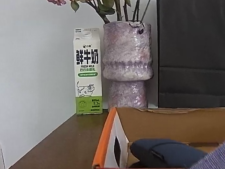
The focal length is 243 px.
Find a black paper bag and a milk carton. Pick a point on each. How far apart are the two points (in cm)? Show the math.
Black paper bag: pixel (206, 50), depth ≈ 55.0 cm
Milk carton: pixel (87, 71), depth ≈ 63.3 cm
Difference in the image plane ≈ 30.0 cm
Depth difference = 63.3 − 55.0 = 8.3 cm
Total distance = √(difference in the image plane² + depth difference²) = √(30.0² + 8.3²) = 31.1 cm
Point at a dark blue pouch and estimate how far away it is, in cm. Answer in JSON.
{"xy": [160, 152], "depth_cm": 25.1}
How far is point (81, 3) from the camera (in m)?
0.685
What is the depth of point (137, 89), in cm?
61.8
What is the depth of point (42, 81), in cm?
77.4
